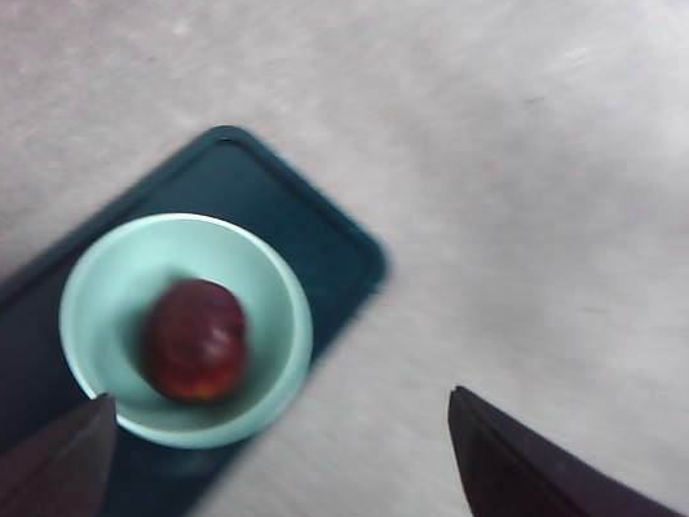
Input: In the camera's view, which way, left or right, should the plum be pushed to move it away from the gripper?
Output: Left
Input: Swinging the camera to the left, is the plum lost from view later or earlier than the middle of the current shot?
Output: Later
